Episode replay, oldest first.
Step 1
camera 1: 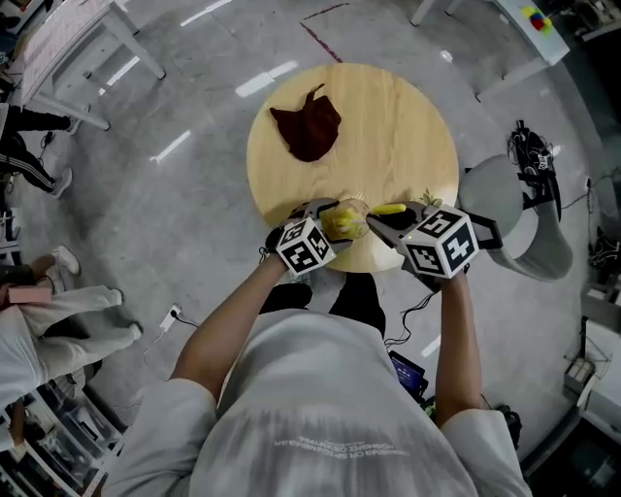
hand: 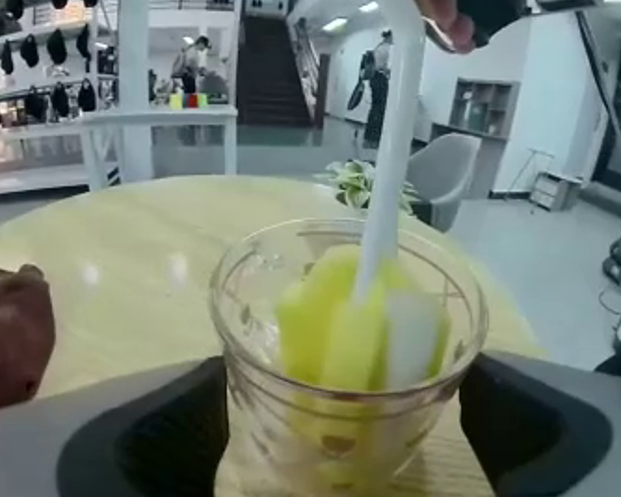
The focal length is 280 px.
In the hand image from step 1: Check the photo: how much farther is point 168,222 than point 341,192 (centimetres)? About 5.0 centimeters
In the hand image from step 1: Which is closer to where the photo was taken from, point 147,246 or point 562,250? Point 147,246
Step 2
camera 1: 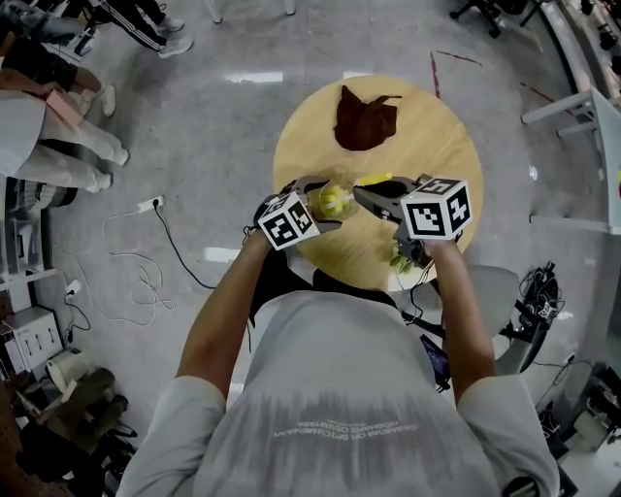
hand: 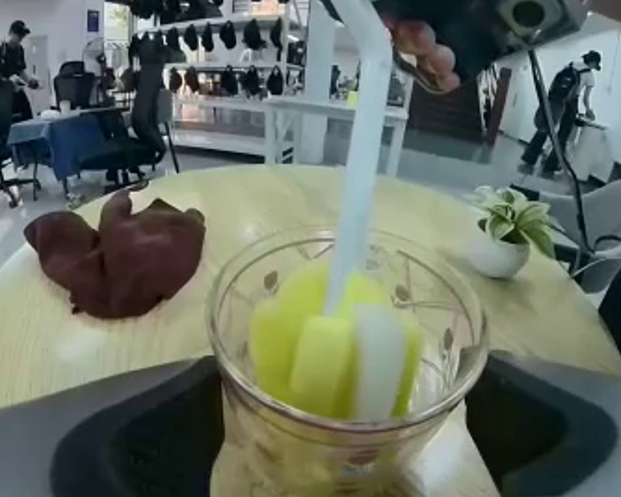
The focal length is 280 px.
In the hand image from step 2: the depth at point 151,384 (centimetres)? About 7.3 centimeters
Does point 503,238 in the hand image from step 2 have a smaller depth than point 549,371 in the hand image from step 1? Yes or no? No
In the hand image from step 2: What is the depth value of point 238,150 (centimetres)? About 287.4 centimeters
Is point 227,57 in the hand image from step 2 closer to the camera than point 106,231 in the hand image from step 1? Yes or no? No
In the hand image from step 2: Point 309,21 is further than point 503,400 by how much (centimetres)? About 220.5 centimeters
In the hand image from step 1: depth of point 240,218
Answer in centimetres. About 33.2 centimeters
